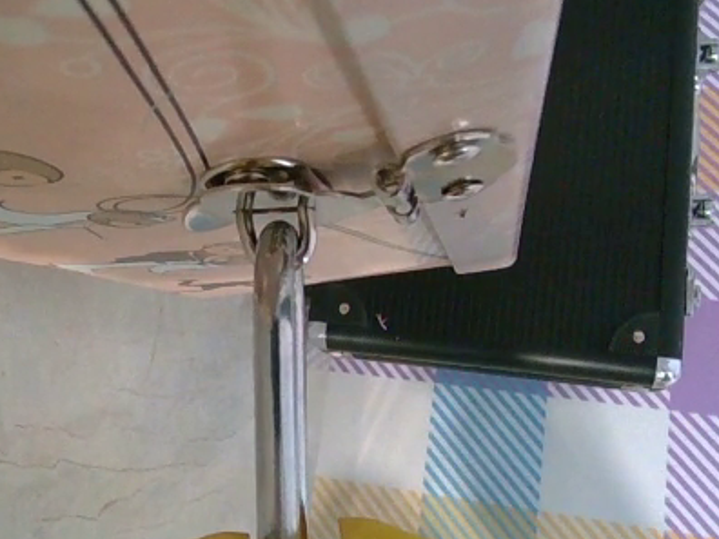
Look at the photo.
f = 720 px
From the viewpoint of this photo, the spot at pixel [598, 345] is 39.3 centimeters away.
Between the spot at pixel [62, 225] and the spot at pixel [345, 102], the one more in the foreground is the spot at pixel [345, 102].
In this image, the depth of the spot at pixel [483, 494] is roughly 56.1 centimeters.
